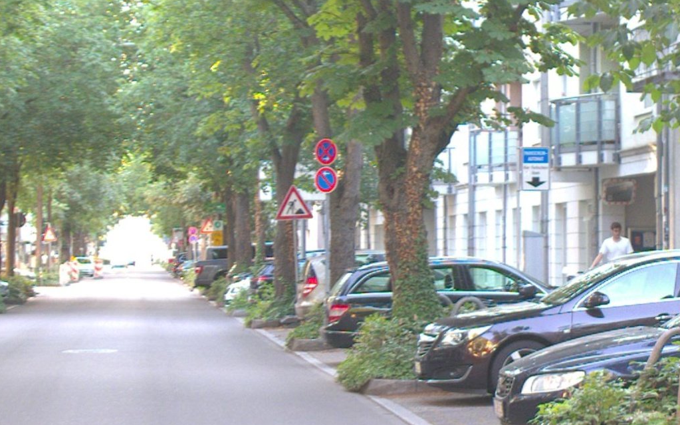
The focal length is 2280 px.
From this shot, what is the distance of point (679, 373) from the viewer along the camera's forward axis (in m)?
15.4

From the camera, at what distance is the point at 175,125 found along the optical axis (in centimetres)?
7155

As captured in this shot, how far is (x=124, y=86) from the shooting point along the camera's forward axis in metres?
71.1

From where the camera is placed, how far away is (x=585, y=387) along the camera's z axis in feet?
52.5

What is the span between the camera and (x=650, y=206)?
149 feet

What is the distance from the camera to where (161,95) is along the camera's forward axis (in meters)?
61.1

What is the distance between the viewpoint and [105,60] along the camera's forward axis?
64.5 m

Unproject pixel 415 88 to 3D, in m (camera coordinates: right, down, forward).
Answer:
(0.88, -1.43, 26.60)

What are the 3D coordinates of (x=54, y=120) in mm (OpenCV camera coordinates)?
(-9300, -2968, 74131)

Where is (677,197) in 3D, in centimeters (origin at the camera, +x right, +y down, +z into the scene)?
(587, -26, 3983)

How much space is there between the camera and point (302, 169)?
162 feet

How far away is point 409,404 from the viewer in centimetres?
2347
